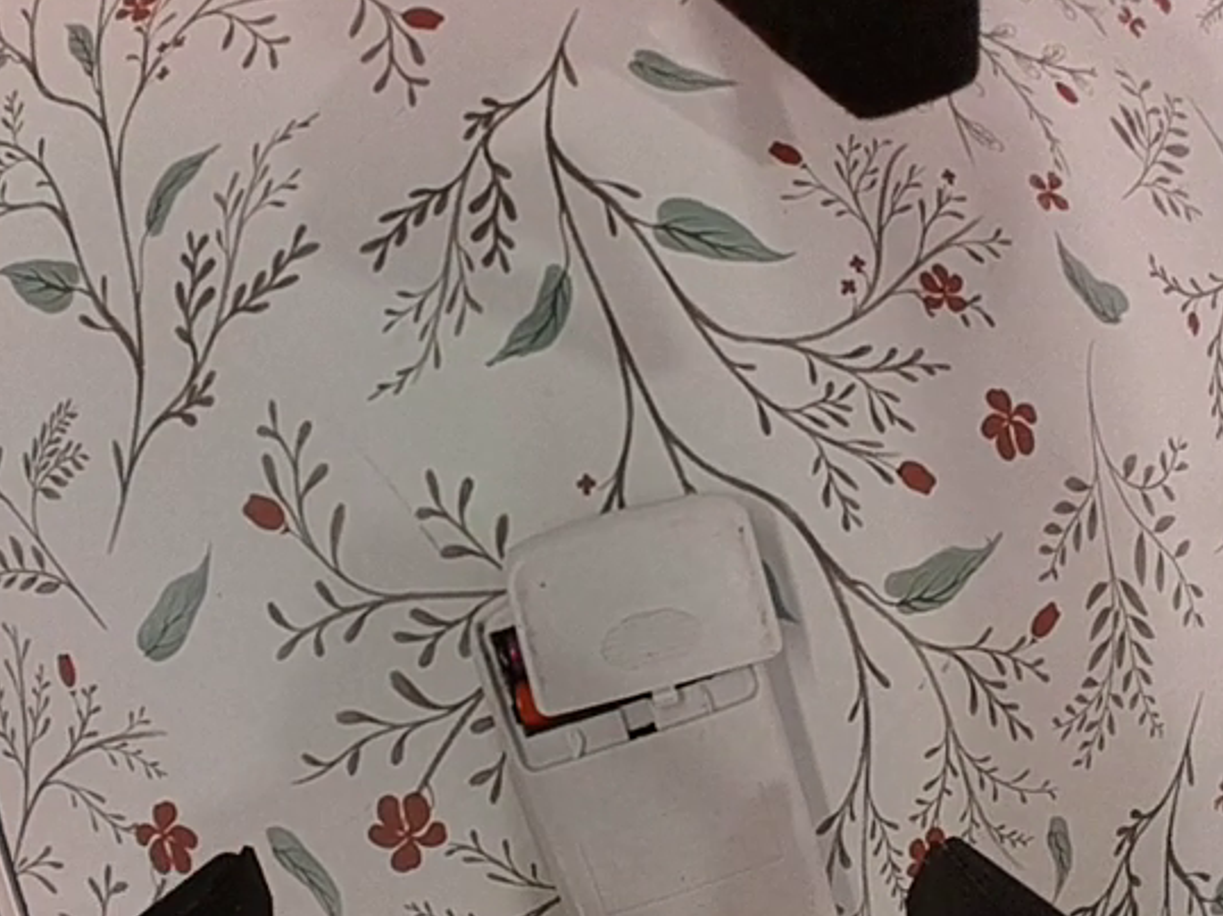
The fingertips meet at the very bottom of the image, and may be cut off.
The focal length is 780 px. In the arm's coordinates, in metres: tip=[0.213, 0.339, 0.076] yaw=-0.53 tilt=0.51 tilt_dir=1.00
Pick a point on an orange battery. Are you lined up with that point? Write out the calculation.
Orange battery: at (521, 694)
Going straight down, the gripper lands at: (580, 795)
Gap right in the picture ≈ -0.011 m
Gap up in the picture ≈ 0.020 m
Picture right, in the arm's axes = (cos(yaw), sin(yaw)) = (cos(-0.53), sin(-0.53)) = (0.863, -0.506)
Picture up, in the arm's axes = (-sin(yaw), cos(yaw)) = (0.506, 0.863)
Move = gap right × picture right + gap up × picture up = -0.011 × (0.863, -0.506) + 0.020 × (0.506, 0.863) = (0.001, 0.023) m
New position = tip + move = (0.213, 0.339) + (0.001, 0.023) = (0.214, 0.362) m
Distance to move = √(0.001² + 0.023²) = 0.023 m
Lined up (within 0.02 m)? 0.023 ≥ 0.02, so no
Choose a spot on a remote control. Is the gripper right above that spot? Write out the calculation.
Remote control: at (687, 869)
Going straight down, the gripper lands at: (580, 795)
Gap right in the picture ≈ 0.021 m
Gap up in the picture ≈ -0.017 m
Picture right, in the arm's axes = (cos(yaw), sin(yaw)) = (cos(-0.53), sin(-0.53)) = (0.863, -0.506)
Picture up, in the arm's axes = (-sin(yaw), cos(yaw)) = (0.506, 0.863)
Move = gap right × picture right + gap up × picture up = 0.021 × (0.863, -0.506) + (-0.017) × (0.506, 0.863) = (0.010, -0.025) m
New position = tip + move = (0.213, 0.339) + (0.010, -0.025) = (0.223, 0.314) m
Distance to move = √(0.010² + (-0.025)²) = 0.027 m
Lined up (within 0.02 m)? 0.027 ≥ 0.02, so no
